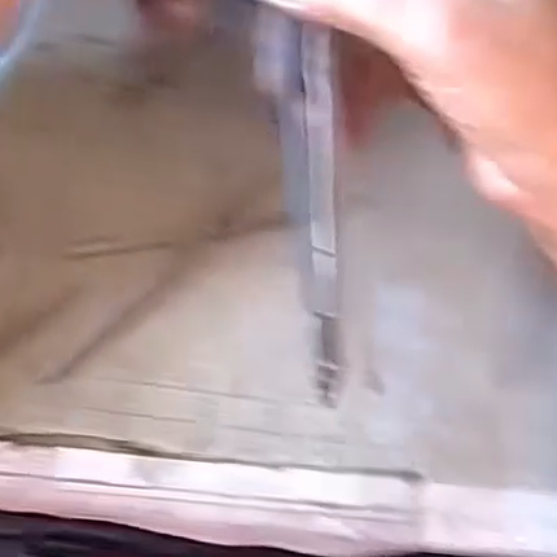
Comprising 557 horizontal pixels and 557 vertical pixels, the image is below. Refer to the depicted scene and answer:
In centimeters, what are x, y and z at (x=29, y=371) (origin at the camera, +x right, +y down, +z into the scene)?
(-8.1, 3.0, 26.4)

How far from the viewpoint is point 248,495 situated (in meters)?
0.266

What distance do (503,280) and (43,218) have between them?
156 mm

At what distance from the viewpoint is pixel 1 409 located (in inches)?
10.36

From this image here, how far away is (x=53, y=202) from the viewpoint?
27.0 centimetres

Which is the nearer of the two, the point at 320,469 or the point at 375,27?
the point at 375,27

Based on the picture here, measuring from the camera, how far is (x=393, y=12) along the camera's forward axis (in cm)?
21.0

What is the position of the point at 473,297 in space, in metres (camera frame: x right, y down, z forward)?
(0.066, 0.006, 0.278)

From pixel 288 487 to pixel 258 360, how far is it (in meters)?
0.043

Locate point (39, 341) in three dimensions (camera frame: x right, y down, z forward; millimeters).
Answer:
(-78, 21, 266)

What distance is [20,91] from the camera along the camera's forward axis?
270 millimetres

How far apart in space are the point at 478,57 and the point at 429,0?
0.063 feet

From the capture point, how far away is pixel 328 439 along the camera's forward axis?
0.900 ft

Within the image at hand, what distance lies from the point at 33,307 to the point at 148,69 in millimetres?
90

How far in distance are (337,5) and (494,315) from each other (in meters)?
0.121

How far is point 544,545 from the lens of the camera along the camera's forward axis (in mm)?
274

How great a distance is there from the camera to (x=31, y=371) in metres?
0.265

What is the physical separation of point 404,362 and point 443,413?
2.2cm

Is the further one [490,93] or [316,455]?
[316,455]

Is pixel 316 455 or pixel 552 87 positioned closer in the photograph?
pixel 552 87

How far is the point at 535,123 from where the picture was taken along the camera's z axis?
0.210 metres
